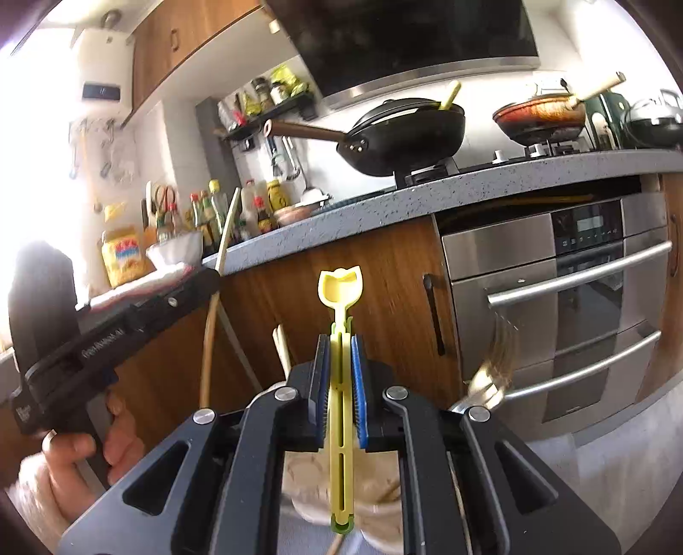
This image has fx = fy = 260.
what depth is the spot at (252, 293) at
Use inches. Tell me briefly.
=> The spot at (252, 293) sits about 20.3 inches away.
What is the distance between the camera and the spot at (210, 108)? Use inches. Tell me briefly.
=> Its depth is about 35.2 inches.
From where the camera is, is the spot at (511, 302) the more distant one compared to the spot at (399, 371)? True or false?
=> False
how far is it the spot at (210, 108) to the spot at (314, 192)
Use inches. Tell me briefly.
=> That's roughly 25.9 inches.
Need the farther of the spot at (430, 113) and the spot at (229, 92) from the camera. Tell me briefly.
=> Probably the spot at (229, 92).
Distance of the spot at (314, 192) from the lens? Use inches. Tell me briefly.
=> I'd say 38.3 inches.
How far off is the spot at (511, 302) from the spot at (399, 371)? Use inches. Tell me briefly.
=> Somewhere around 9.7 inches.
